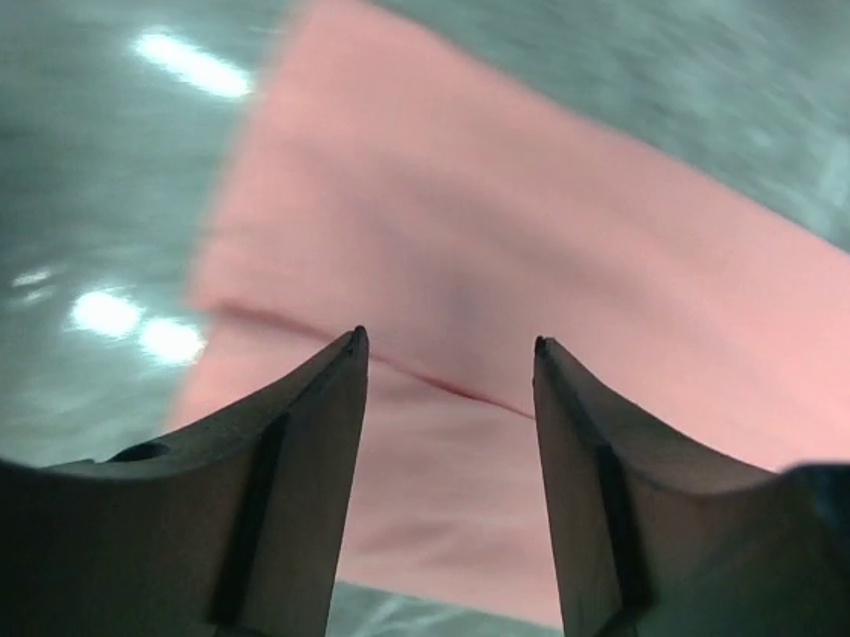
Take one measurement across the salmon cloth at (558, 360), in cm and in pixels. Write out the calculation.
True size: about 22.3 cm
Endpoints: (435, 597), (665, 156)
Apparent size = sqrt((665 - 435)^2 + (597 - 156)^2) = 497 px
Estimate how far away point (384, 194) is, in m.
0.23
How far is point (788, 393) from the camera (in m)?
0.30
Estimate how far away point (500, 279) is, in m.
0.25
